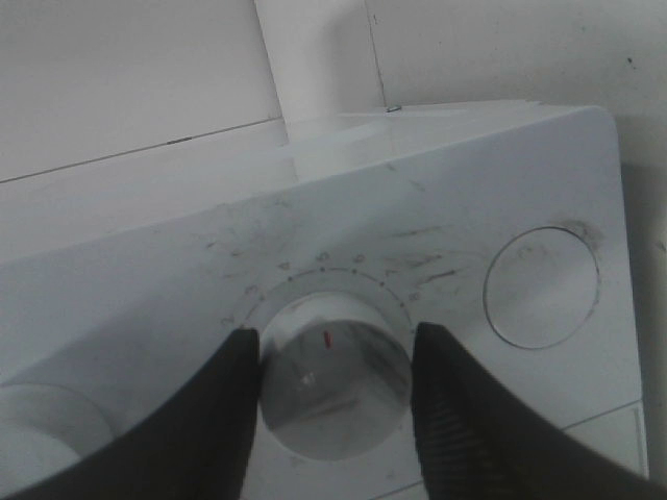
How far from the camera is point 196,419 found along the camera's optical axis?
79 mm

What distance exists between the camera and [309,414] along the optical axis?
120mm

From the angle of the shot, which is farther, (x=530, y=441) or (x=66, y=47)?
(x=66, y=47)

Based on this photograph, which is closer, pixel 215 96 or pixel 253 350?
pixel 253 350

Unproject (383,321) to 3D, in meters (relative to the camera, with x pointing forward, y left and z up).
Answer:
(0.125, -0.012, -0.022)

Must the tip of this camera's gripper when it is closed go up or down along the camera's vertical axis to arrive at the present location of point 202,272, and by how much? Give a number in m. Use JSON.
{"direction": "up", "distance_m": 0.021}

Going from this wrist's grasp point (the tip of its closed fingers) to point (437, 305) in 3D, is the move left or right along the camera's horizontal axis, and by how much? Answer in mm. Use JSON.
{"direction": "right", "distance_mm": 28}

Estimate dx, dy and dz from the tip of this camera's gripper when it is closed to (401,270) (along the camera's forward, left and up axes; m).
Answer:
(0.017, -0.018, 0.021)

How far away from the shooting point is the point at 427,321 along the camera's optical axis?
14.1cm

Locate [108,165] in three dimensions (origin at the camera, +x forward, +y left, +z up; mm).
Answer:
(861, 368, 106)

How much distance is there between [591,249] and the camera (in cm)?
14.8

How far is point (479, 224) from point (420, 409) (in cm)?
5.4

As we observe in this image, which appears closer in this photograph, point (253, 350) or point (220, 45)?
point (253, 350)

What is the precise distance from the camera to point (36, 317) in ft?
0.396

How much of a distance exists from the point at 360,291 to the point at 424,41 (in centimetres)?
20.9

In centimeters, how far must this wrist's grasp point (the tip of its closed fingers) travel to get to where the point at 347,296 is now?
1.8

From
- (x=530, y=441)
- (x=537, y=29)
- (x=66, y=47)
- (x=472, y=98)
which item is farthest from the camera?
(x=66, y=47)

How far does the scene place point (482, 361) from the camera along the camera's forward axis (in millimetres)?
148

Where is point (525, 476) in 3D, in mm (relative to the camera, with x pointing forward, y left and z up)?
(64, -23, -30)

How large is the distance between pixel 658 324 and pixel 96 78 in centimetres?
86.5

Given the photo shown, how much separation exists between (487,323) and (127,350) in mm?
94

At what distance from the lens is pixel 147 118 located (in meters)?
0.868

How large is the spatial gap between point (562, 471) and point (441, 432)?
0.107 ft

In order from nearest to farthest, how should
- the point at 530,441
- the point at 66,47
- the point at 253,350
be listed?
the point at 530,441 → the point at 253,350 → the point at 66,47

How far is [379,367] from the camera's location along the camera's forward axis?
12.1 cm

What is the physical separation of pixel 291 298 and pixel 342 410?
30 millimetres

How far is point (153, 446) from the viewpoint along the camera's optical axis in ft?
0.234
